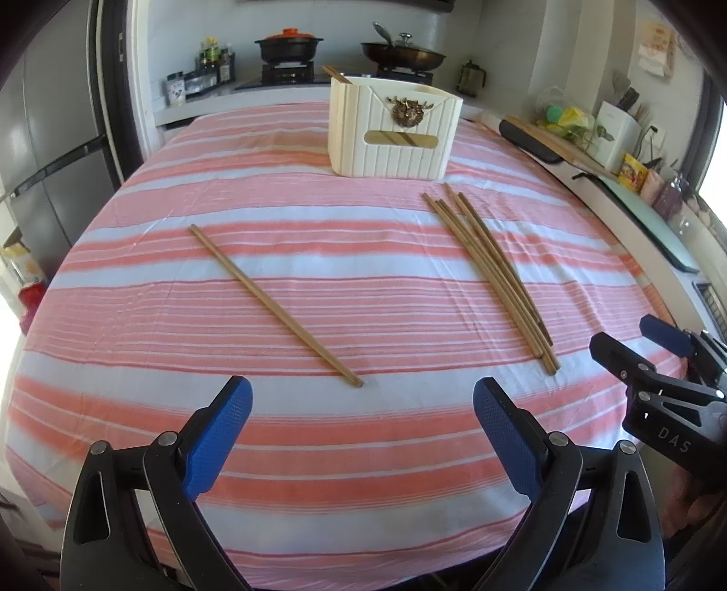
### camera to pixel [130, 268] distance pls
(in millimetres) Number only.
206

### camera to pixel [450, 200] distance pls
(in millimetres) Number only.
326

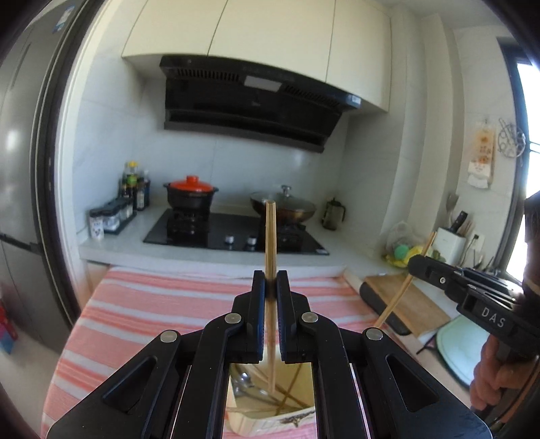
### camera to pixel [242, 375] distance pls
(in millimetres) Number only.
262

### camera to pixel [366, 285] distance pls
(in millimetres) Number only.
652

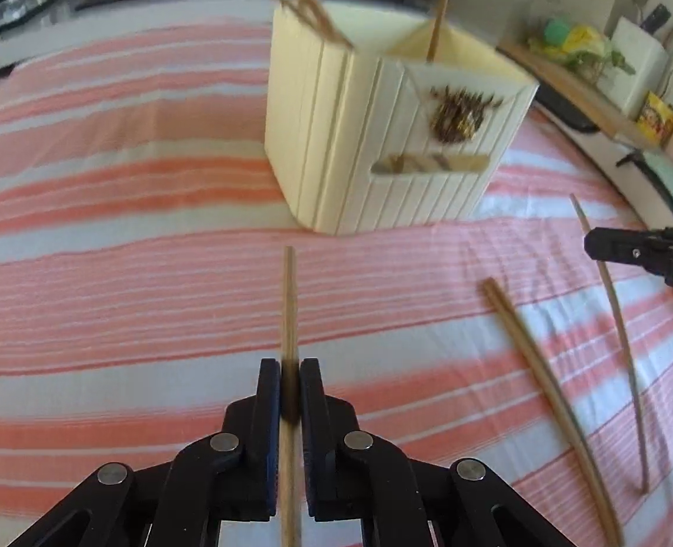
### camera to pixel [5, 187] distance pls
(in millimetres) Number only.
204

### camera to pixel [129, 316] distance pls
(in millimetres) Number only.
174

